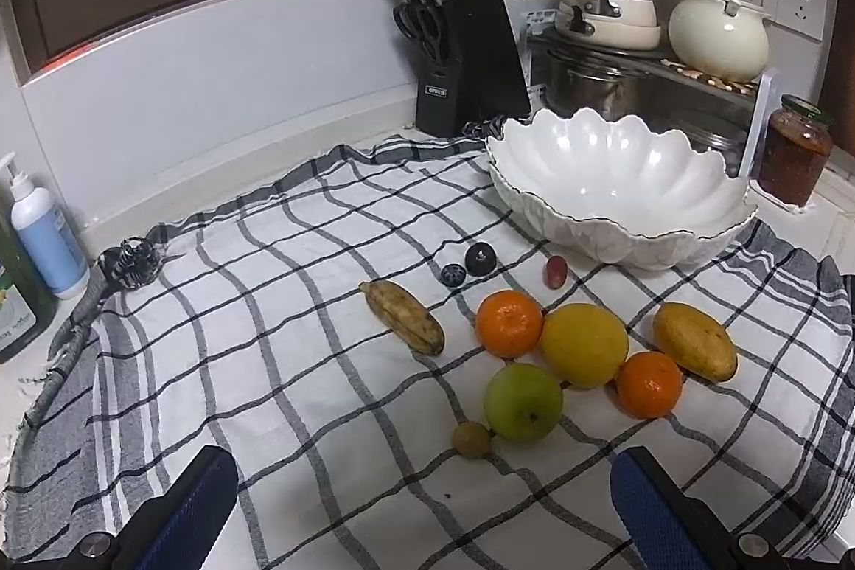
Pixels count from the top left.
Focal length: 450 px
Measuring how far the knife block at (472,55) is from the pump bottle at (46,231), with the tape's end hooked on the pump bottle at (46,231), which way does the tape run across the photo: right or left?
right
If the jar at (794,159) rolls and bumps the knife block at (472,55), does the knife block at (472,55) get pushed right or left as the camera sees it?
left
Working leftmost-first in the camera view, which should be grasped before the other, the yellow lemon at (584,343) or the small banana at (402,317)?
the small banana
Would the small banana at (402,317) have to shift right in the image to move horizontally toward the yellow lemon at (584,343)?
yes
Would pulling the jar at (794,159) to the left bring it closer to the centre of the photo?
yes
Which of the jar at (794,159) or the mango at (694,341) survives longer if the picture is cropped upward from its bottom?
the jar
